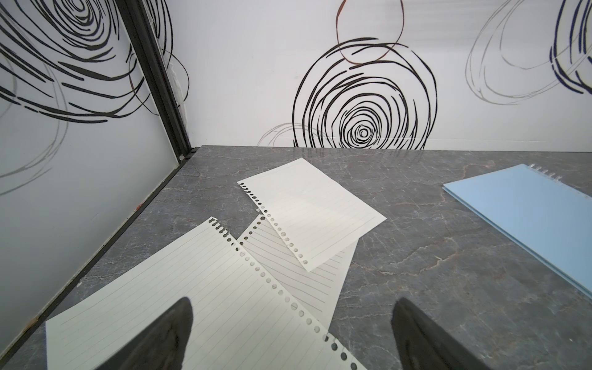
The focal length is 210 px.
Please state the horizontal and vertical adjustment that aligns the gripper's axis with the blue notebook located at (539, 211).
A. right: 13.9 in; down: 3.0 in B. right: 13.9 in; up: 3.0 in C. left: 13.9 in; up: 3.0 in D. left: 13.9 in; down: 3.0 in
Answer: A.
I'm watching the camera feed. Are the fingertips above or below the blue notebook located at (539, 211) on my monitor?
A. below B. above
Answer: A.
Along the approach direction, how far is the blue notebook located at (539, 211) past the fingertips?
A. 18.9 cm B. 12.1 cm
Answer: A.
